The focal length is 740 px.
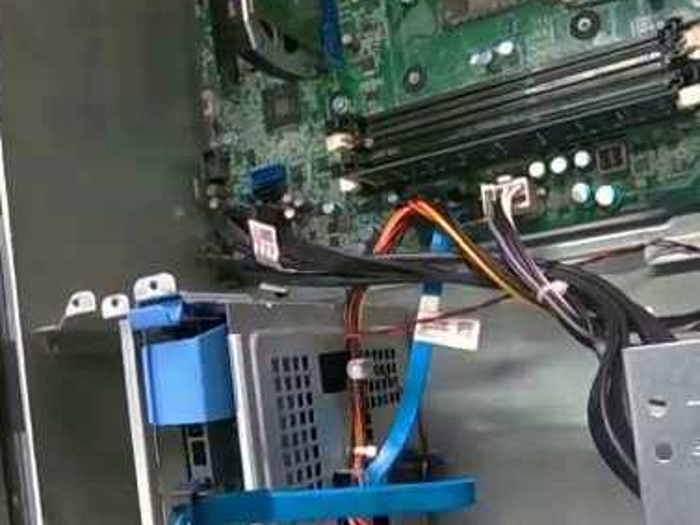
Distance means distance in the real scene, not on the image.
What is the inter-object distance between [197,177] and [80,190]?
0.09m

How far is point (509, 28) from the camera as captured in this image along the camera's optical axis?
0.33 meters

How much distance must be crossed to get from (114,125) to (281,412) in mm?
164

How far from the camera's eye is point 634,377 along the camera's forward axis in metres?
0.16

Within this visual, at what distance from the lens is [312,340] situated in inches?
10.80

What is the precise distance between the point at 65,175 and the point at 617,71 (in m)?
0.22

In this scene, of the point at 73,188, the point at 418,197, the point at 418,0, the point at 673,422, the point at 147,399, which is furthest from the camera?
the point at 418,0

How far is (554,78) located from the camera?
0.32 metres

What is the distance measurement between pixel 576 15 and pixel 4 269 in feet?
0.81

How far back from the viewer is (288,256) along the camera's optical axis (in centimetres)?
29.7

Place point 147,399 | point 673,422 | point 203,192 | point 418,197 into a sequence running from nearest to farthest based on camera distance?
1. point 673,422
2. point 147,399
3. point 418,197
4. point 203,192

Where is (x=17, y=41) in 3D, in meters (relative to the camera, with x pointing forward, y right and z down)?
(0.280, -0.126, -0.083)

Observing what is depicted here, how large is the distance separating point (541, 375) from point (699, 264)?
0.08 m

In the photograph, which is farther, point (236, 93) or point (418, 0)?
point (236, 93)

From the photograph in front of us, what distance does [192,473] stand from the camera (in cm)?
22.8

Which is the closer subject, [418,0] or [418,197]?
[418,197]

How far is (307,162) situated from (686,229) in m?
0.17

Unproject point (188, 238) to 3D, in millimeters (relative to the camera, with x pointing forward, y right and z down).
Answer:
(371, -82, -12)

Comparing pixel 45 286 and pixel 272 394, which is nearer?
pixel 272 394

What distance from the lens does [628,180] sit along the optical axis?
305mm

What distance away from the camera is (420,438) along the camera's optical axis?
1.117ft

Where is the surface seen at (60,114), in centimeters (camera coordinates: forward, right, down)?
(29.9, -11.7, -6.0)

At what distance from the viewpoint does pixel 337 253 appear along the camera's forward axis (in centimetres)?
28.5
